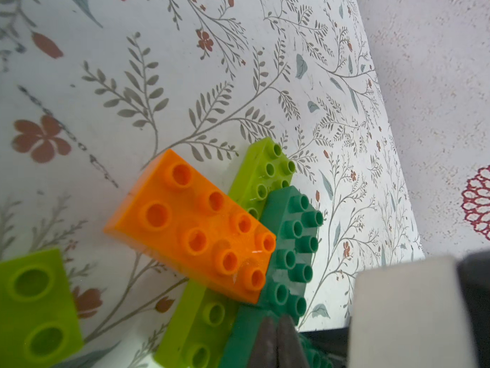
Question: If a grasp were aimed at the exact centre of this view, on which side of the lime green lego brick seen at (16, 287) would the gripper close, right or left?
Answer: Right

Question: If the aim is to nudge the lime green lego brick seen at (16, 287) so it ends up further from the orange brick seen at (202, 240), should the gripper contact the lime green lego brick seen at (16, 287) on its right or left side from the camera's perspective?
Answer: Right

